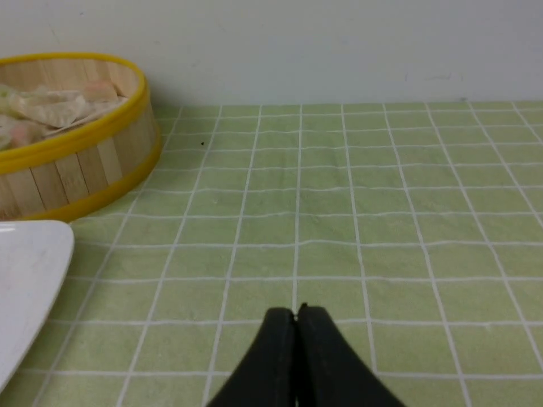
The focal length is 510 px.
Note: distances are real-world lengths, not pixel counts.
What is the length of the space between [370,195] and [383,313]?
13.9 centimetres

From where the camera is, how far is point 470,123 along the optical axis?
0.543m

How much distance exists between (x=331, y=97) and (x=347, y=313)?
1.094 ft

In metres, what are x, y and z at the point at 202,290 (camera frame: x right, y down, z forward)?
(-0.047, 0.060, 0.352)

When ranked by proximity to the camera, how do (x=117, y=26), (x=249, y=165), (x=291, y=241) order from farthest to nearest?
(x=117, y=26) → (x=249, y=165) → (x=291, y=241)

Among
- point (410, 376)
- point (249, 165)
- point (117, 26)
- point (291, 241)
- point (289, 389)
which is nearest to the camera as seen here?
point (289, 389)

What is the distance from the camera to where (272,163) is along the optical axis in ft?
1.626

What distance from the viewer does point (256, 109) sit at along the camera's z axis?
606 mm

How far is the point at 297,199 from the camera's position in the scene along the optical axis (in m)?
0.439

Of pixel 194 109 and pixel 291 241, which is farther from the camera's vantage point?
pixel 194 109

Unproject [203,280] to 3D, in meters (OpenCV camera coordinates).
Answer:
(-0.048, 0.054, 0.360)

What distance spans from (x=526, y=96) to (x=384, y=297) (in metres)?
0.369

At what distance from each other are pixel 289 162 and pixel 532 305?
250mm

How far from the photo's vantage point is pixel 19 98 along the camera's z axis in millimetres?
543

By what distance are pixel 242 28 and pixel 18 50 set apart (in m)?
0.261

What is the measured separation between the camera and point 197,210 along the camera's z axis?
43.6cm

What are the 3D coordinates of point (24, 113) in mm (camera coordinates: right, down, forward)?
(-251, -92, 531)

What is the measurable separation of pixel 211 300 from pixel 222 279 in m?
0.021

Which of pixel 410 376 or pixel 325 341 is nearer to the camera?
pixel 325 341

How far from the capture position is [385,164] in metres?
0.481

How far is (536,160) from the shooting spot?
0.470 m

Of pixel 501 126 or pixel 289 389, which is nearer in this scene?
pixel 289 389

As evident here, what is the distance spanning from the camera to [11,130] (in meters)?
0.500
